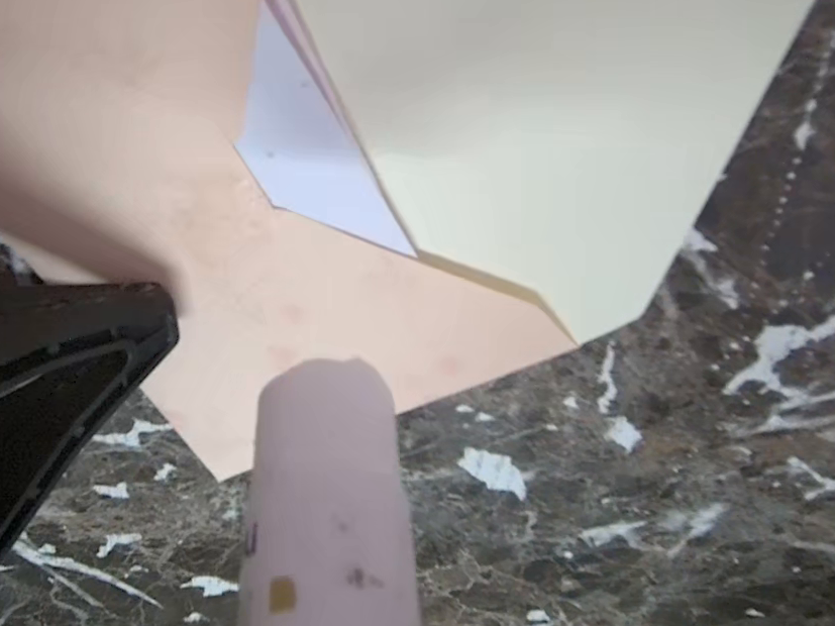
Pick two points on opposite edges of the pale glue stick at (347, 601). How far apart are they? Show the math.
Actual span ≈ 2.3 cm
Edges: (239, 604), (418, 600)
Span in pixels = √((418 − 239)² + (604 − 600)²) = 179 px
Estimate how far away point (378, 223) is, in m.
0.16
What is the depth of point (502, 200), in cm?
15.1
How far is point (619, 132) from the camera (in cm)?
14.3
